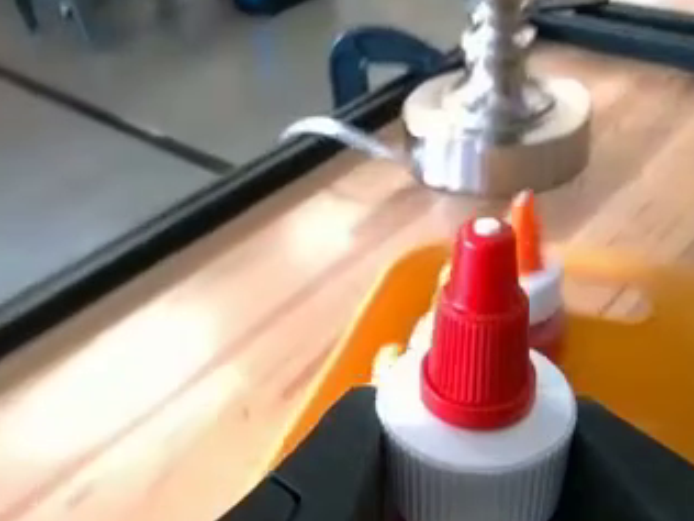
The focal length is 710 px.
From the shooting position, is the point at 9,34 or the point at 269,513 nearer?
the point at 269,513

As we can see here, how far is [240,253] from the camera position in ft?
1.42

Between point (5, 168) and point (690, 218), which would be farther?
point (5, 168)

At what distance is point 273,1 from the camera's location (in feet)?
12.30

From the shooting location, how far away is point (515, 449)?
0.277 ft

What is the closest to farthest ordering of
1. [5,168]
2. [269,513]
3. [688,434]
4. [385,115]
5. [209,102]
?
[269,513]
[688,434]
[385,115]
[5,168]
[209,102]

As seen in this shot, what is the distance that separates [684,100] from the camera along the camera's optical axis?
534 millimetres

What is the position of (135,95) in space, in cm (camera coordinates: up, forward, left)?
(66.8, 307.3, 85.5)

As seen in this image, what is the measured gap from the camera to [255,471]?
30.0cm

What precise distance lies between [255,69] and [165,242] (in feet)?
9.48

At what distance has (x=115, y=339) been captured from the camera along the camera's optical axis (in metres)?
0.38

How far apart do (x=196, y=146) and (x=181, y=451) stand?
2.41m

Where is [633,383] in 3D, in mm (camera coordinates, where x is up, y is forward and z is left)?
(-50, 276, -117)

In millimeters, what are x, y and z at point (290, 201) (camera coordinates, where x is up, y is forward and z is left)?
(38, 478, 35)

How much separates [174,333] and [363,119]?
0.23m

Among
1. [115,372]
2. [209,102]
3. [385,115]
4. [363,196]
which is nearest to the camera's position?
[115,372]

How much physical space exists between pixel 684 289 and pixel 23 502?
0.912 ft

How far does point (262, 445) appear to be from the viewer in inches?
12.26

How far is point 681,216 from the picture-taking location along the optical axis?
1.347 feet

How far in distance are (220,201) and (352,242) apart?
9.1 cm

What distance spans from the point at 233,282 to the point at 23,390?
118 millimetres

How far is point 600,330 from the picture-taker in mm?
271
